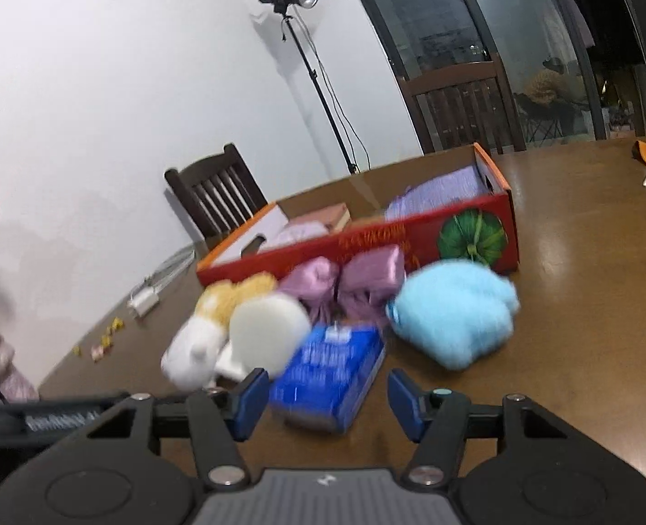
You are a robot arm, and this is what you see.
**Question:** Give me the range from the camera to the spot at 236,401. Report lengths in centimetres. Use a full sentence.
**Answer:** Relative to the camera, the spot at 236,401 sits at a depth of 9.7 cm.

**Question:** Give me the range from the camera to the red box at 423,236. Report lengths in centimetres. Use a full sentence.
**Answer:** Relative to the camera, the red box at 423,236 sits at a depth of 25.5 cm.

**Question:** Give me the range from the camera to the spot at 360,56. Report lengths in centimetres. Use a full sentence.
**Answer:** Relative to the camera, the spot at 360,56 sits at a depth of 163.4 cm.

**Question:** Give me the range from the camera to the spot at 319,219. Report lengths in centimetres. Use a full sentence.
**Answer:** Relative to the camera, the spot at 319,219 sits at a depth of 47.5 cm.

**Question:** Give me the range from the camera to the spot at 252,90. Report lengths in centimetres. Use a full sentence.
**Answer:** Relative to the camera, the spot at 252,90 sits at a depth of 147.7 cm.

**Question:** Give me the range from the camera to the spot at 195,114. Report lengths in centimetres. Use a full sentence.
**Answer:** Relative to the camera, the spot at 195,114 sits at a depth of 111.2 cm.

